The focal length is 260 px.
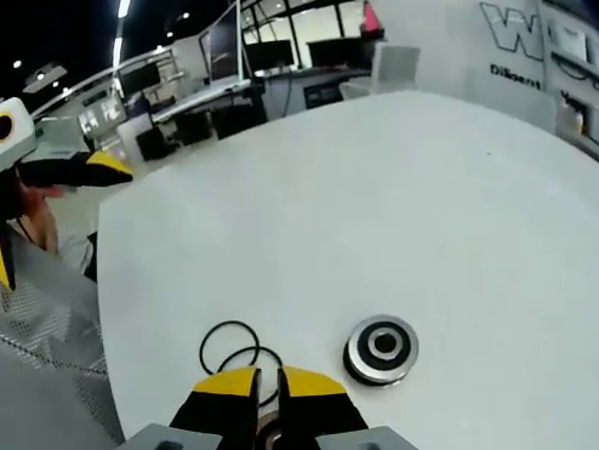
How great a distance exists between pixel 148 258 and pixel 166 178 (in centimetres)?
23.7

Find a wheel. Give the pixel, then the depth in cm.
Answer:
(268, 443), 8.8 cm

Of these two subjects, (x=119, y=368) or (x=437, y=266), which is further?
(x=437, y=266)

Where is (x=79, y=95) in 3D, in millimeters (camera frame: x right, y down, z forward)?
(-4212, -2730, 3161)

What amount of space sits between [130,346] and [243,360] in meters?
0.099

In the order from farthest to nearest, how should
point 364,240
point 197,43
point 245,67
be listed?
1. point 197,43
2. point 245,67
3. point 364,240

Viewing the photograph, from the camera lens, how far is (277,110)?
200.2 cm

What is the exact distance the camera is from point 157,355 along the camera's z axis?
0.148 metres

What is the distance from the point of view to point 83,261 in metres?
0.545

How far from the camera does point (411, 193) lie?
27.6 centimetres

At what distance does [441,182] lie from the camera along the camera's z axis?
0.290 m

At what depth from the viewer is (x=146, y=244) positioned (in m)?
0.263

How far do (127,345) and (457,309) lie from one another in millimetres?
255

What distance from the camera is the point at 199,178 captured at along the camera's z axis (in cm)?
39.0

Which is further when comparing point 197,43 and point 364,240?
point 197,43

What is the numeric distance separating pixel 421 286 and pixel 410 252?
3.7cm

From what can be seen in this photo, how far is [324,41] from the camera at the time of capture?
2723mm

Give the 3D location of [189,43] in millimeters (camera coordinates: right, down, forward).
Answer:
(-1991, -3634, 3743)
